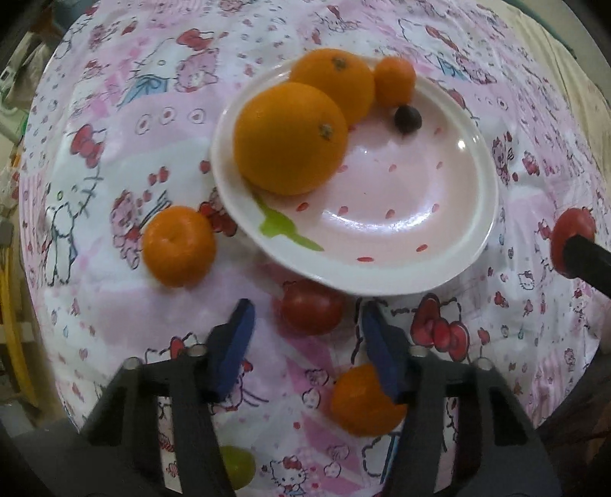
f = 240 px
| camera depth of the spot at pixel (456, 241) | 125 millimeters |
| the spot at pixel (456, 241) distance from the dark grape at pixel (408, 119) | 102 millimeters |
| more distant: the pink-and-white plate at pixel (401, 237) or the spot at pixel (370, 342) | the pink-and-white plate at pixel (401, 237) |
